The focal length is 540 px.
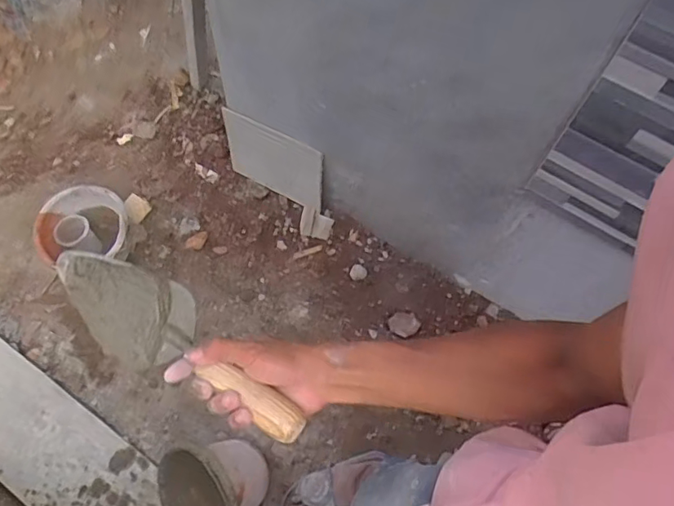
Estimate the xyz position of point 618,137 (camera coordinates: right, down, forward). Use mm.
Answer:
(446, -183, 856)

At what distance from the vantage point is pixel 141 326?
561 millimetres

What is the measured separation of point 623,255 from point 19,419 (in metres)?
1.519

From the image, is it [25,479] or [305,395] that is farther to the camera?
[25,479]

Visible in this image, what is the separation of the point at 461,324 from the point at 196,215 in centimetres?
89.4

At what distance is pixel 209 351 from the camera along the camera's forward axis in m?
0.510

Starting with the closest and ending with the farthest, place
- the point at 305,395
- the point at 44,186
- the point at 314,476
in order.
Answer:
1. the point at 305,395
2. the point at 314,476
3. the point at 44,186

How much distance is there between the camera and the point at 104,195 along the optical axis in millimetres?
1595

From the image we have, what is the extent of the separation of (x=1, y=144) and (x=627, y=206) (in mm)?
2004

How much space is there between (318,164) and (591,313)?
2.707ft

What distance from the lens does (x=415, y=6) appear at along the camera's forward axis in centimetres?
90.9

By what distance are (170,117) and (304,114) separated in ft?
2.366

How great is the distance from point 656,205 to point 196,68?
206.6 centimetres

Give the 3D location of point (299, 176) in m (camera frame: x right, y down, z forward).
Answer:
(-0.112, -0.231, 1.636)

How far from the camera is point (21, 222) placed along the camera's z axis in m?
1.718

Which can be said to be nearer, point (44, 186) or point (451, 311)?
point (451, 311)

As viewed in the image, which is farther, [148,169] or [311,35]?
[148,169]

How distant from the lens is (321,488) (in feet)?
4.344

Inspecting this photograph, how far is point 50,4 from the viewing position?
2.330m

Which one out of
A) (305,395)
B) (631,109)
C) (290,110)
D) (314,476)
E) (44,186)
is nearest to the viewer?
(305,395)

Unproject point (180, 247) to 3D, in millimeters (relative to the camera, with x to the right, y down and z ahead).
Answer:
(-492, -17, 1703)

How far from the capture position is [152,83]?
6.993 feet

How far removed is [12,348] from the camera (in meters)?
1.500
